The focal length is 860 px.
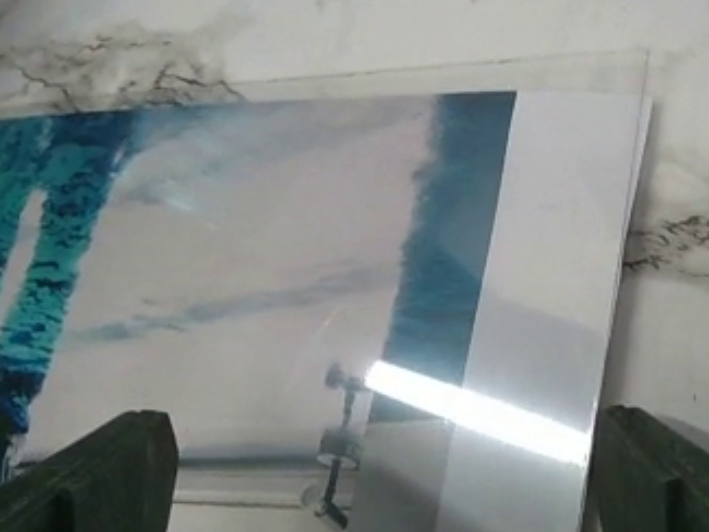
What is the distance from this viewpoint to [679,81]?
0.161 meters

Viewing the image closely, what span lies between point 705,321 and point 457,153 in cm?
6.5

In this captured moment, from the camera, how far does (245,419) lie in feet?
0.649

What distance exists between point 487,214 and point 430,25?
0.051 meters

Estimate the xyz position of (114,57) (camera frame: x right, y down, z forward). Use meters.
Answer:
(-0.070, -0.061, 0.262)

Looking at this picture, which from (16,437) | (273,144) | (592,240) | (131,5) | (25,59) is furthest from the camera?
(25,59)

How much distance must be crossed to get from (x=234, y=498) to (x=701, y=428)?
0.104 m

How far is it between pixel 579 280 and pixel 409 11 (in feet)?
0.264

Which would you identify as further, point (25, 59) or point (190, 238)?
point (25, 59)

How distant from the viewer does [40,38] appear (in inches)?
11.26

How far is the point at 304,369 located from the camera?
7.57 inches

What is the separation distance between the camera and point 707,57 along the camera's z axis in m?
0.159

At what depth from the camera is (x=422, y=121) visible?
0.192 meters

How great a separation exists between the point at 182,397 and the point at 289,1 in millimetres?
105

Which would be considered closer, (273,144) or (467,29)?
(467,29)

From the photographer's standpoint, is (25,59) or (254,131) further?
(25,59)

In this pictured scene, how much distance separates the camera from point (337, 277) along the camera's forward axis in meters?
0.194

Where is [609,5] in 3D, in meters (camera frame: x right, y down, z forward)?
(0.052, -0.053, 0.174)

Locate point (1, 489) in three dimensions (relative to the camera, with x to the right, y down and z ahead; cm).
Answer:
(-4.4, 2.8, 10.7)

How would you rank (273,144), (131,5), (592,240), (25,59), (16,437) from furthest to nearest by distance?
1. (25,59)
2. (131,5)
3. (16,437)
4. (273,144)
5. (592,240)

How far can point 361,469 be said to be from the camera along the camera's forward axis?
177mm

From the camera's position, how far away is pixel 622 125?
165 mm

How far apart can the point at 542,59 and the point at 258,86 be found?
0.255ft
